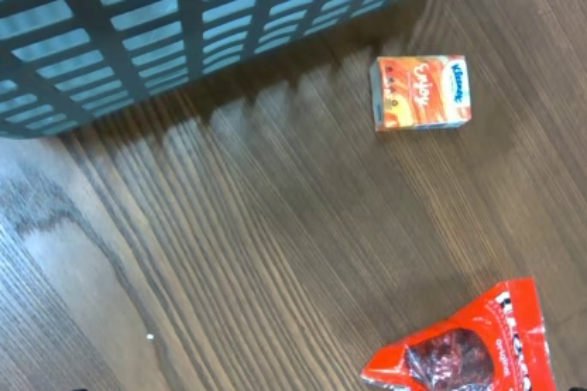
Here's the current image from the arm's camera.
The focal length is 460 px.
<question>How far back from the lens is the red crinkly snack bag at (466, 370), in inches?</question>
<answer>Around 13in.</answer>
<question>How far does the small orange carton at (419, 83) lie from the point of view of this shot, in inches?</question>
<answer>Close to 14in.</answer>
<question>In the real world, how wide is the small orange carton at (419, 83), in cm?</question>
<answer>Close to 5cm.</answer>
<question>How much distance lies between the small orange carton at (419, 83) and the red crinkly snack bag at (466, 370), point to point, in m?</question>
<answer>approx 0.22m</answer>
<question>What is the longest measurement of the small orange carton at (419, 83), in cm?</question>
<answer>Maybe 8cm.</answer>
